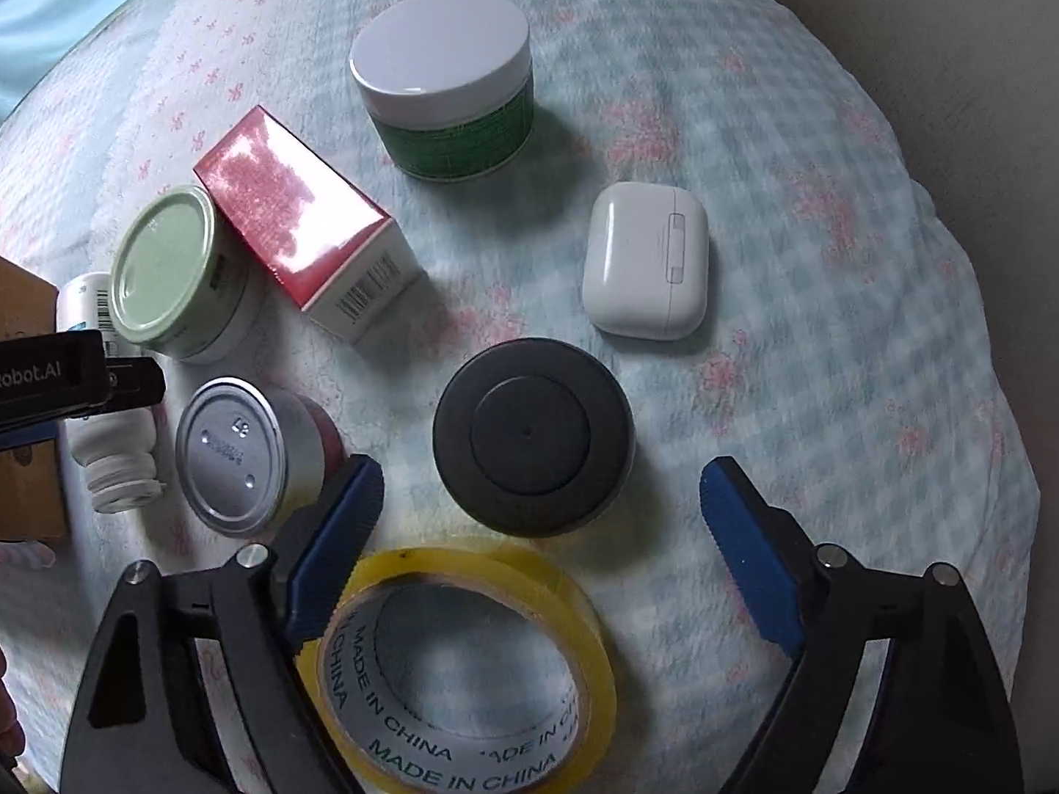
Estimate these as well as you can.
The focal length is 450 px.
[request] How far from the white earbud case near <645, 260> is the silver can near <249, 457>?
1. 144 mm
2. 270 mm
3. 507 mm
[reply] 1.
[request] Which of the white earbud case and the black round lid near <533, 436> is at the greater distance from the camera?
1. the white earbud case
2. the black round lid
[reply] 1.
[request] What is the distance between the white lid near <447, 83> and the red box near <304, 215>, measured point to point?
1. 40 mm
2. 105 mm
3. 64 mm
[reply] 3.
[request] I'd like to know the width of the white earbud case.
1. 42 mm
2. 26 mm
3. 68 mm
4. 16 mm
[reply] 1.
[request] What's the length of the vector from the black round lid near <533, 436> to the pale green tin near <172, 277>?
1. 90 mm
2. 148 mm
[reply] 2.
